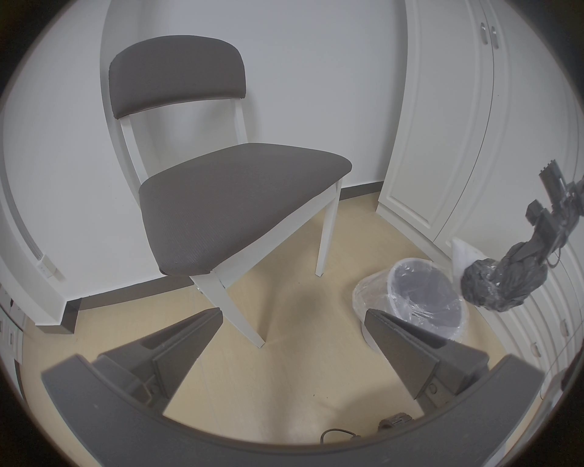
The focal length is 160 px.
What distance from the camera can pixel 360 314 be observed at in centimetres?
32.4

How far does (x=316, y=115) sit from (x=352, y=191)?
56.1 centimetres

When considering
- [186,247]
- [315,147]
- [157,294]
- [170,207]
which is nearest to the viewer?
[186,247]

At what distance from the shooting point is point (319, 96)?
56.2 cm

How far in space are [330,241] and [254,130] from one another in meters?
0.538

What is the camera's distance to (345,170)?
0.968 feet

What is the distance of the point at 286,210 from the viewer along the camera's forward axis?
18.5 centimetres

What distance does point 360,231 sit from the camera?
0.804m

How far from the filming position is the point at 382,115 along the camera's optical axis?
2.390 feet

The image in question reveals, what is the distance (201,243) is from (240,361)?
1.476ft

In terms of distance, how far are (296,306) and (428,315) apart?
1.334 ft

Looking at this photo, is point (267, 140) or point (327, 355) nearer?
point (327, 355)

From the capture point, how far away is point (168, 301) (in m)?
0.494

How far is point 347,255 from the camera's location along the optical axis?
68.1 centimetres

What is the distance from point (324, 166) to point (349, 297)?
470mm

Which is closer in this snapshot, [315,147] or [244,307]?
[244,307]

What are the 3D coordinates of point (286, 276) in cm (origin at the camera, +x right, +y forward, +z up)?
(-2.2, 60.3, -16.8)

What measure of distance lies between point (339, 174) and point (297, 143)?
20.29 inches

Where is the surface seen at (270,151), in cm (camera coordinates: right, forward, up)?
(-5.0, 34.7, 19.6)

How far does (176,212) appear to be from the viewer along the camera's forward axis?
16.7 cm

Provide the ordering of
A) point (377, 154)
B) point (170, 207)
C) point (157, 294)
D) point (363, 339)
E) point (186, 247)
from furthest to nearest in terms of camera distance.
point (377, 154), point (157, 294), point (363, 339), point (170, 207), point (186, 247)

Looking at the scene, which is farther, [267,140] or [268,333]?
[267,140]

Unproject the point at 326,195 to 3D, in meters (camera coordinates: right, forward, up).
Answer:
(0.073, 0.323, 0.081)
